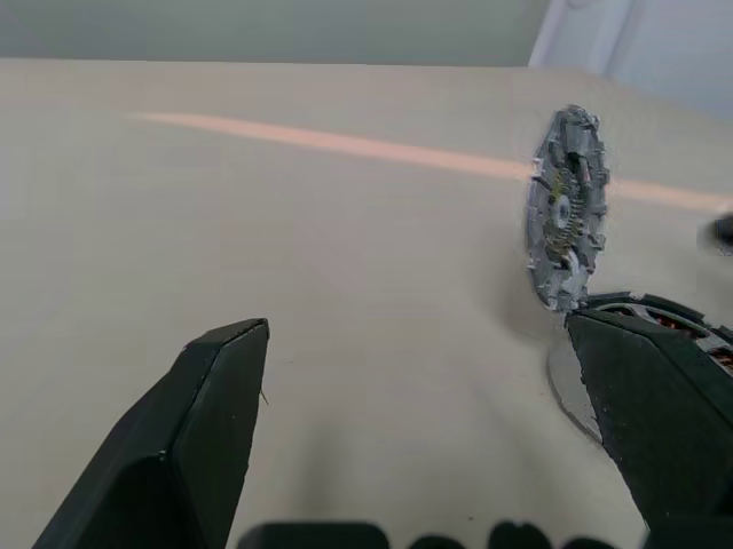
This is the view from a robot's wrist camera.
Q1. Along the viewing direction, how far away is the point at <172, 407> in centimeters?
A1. Roughly 6.5 cm.

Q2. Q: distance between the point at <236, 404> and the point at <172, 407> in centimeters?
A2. Around 1.7 cm.

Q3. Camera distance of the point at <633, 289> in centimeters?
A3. The point at <633, 289> sits about 25.8 cm away.

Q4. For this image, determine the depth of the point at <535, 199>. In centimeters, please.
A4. The depth is 17.0 cm.

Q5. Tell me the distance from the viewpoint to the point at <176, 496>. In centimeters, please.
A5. It's roughly 6.1 cm from the lens.

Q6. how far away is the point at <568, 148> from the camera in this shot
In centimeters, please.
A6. I'd say 18.1 cm.

